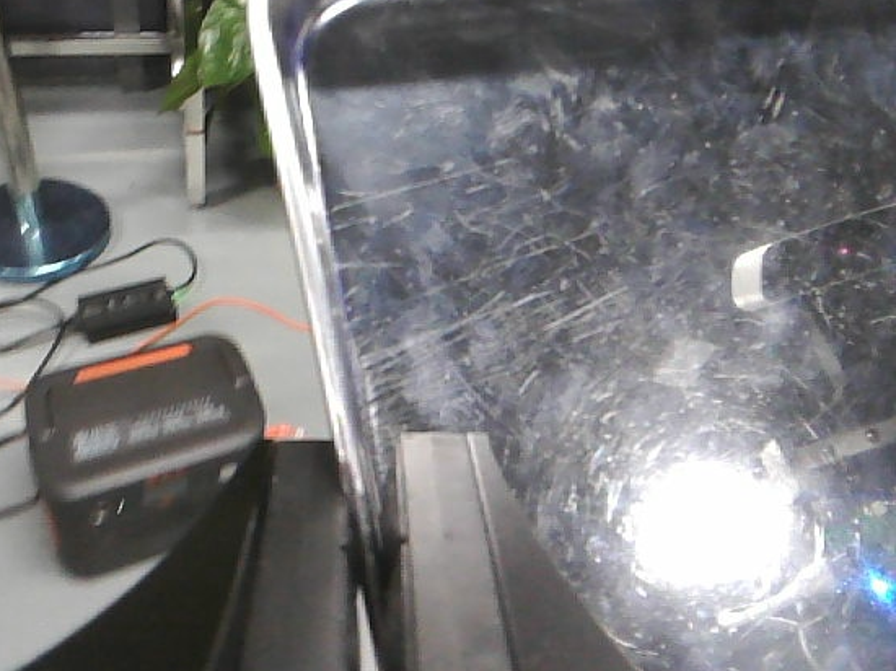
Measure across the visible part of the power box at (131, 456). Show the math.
Physical size ≈ 32.7 cm
Endpoints: (36, 486), (265, 416)
Size in the image = √((265 − 36)² + (486 − 416)²) = 239 px
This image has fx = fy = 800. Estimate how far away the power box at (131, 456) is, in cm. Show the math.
Distance = focal length × physical size / size in the image = 800 × 32.7 / 239 = 109.5 cm
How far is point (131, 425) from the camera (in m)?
1.197
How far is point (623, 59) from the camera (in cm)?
19.3
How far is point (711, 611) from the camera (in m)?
0.166
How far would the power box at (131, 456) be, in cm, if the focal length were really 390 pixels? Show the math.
Distance = focal length × physical size / size in the image = 390 × 32.7 / 239 = 53.4 cm
